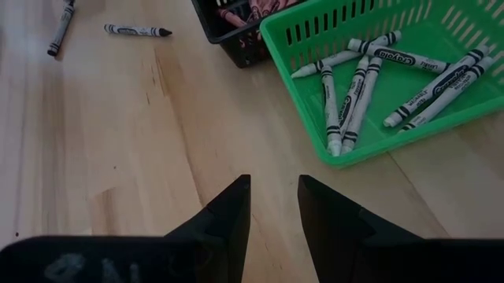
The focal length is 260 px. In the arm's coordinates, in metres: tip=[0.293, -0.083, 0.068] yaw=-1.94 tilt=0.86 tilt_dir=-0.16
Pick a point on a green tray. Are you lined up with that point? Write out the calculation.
Green tray: pixel (441, 32)
Going straight down, the gripper lands at: (294, 221)
Gap right in the image ≈ 0.127 m
Gap up in the image ≈ 0.137 m
Image right, in the arm's axes = (cos(yaw), sin(yaw)) = (cos(-1.94), sin(-1.94)) = (-0.361, -0.933)
Image up, in the arm's axes = (-sin(yaw), cos(yaw)) = (0.933, -0.361)
Move = gap right × image right + gap up × image up = 0.127 × (-0.361, -0.933) + 0.137 × (0.933, -0.361) = (0.082, -0.168) m
Target = tip + move = (0.293, -0.083) + (0.082, -0.168) = (0.375, -0.251) m
Distance to move = √(0.082² + (-0.168)²) = 0.187 m
Lined up (within 0.02 m)? 0.187 ≥ 0.02, so no
